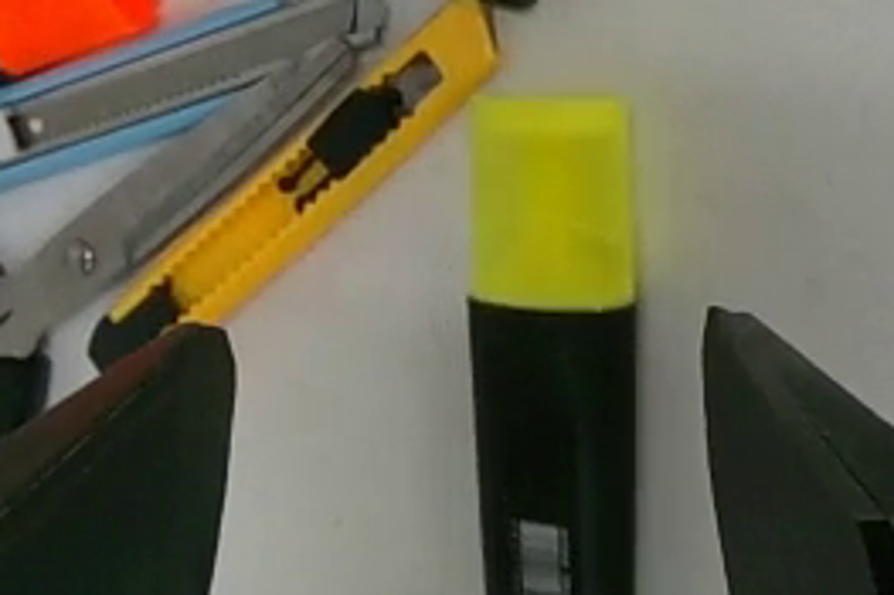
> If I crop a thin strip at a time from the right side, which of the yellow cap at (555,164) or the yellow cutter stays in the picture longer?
the yellow cutter
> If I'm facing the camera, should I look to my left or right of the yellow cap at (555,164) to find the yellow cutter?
right
